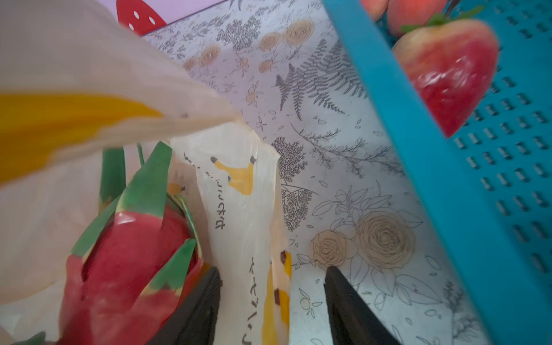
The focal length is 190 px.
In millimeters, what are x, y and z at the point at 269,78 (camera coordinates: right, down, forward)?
(-5, -105, 241)

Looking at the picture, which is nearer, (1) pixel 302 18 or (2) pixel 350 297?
(2) pixel 350 297

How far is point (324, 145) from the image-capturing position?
186 millimetres

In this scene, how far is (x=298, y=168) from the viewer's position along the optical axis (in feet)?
0.621

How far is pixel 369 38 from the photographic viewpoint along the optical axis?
3.11 inches

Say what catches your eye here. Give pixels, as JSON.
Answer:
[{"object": "blue mesh basket", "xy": [418, 149]}]

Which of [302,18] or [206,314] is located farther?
[302,18]

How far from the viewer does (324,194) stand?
17.2 centimetres

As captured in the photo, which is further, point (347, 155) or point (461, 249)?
point (347, 155)

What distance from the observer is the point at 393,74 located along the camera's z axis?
7.1 centimetres

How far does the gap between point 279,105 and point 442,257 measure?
0.615ft

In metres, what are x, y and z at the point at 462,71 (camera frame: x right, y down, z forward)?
(0.115, -0.055, 0.117)

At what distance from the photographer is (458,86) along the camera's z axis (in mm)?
119

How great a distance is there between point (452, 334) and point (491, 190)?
0.089 metres

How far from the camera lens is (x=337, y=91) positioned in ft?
0.649

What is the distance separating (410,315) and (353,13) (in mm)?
170

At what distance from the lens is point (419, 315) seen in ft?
0.410

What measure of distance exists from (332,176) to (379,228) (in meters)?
0.053
